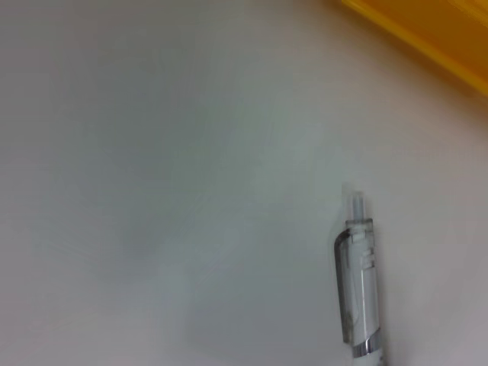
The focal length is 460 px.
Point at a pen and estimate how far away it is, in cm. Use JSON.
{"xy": [354, 243], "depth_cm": 18.7}
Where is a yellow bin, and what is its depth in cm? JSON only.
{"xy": [447, 30], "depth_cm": 15.0}
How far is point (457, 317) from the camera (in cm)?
18.8
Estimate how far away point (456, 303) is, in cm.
18.9
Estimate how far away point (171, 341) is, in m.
0.191
